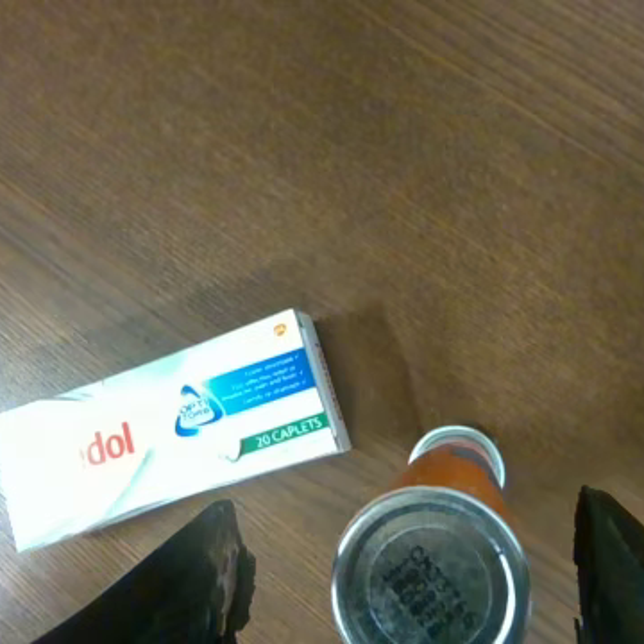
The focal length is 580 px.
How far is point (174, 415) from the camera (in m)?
0.197
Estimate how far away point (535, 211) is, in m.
0.220
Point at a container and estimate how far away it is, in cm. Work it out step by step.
Position in the image: (430, 566)
Edge pixels: (344, 534), (514, 534)
Size in the image = 514 - 344 = 170 px
Physical size ≈ 2.3 cm
Distance from the camera = focal length * physical size / size in the image = 580 * 2.3 / 170 = 7.8 cm
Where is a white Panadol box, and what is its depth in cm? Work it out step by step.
Position in the image: (219, 414)
Edge pixels: (3, 478), (327, 377)
Size in the image = sqrt((327 - 3)^2 + (478 - 377)^2) = 339 px
Physical size ≈ 12.3 cm
Distance from the camera = focal length * physical size / size in the image = 580 * 12.3 / 339 = 21.0 cm
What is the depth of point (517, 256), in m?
0.219
